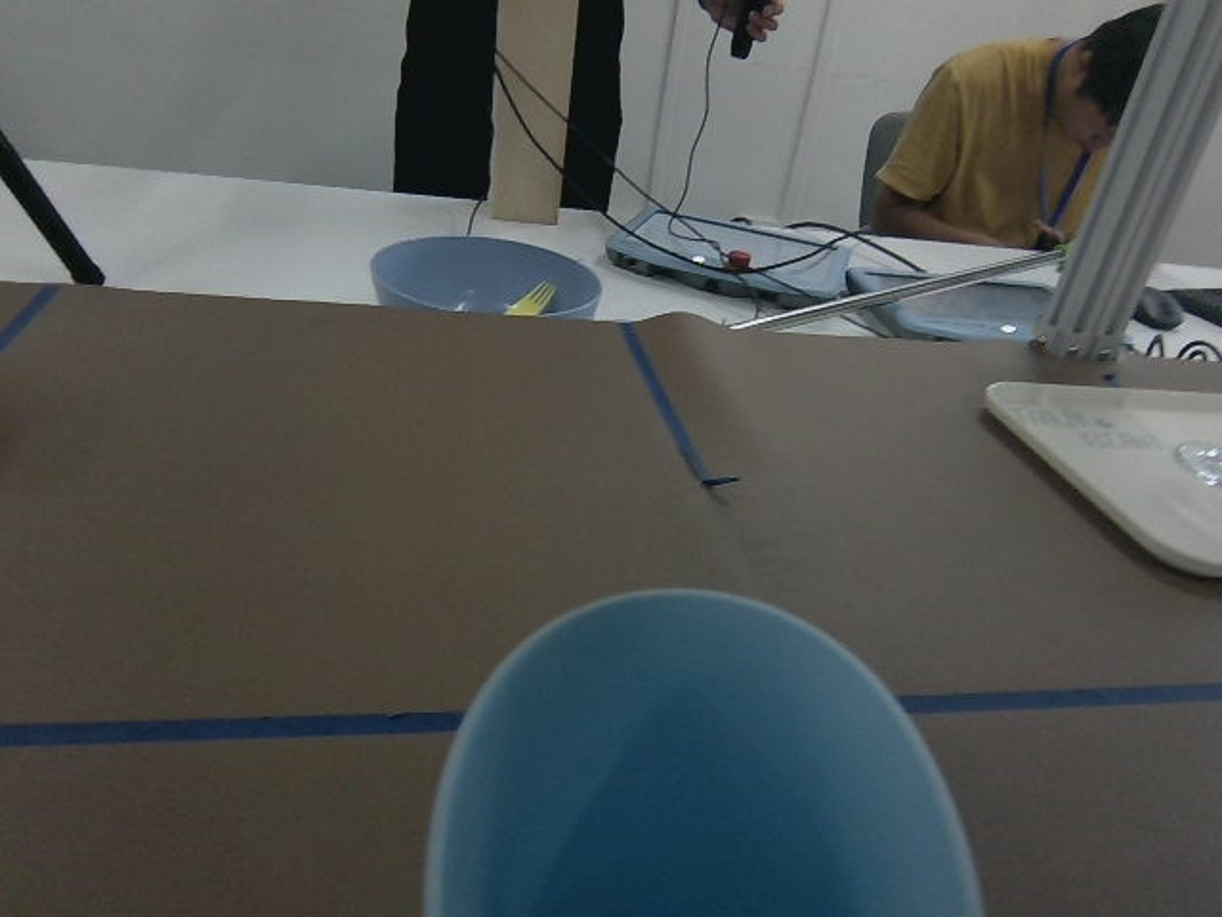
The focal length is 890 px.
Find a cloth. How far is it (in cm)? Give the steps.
Location: (974, 144)
Edge pixels: (925, 90), (1073, 169)
Apparent size = √((1073 − 925)² + (169 − 90)²) = 168 px
Real size ≈ 29.8 cm
Depth = focal length × real size ÷ apparent size = 890 × 29.8 ÷ 168 = 157.9 cm
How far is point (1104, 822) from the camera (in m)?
0.330
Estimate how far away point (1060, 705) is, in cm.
38.2
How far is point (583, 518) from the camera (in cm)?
45.3
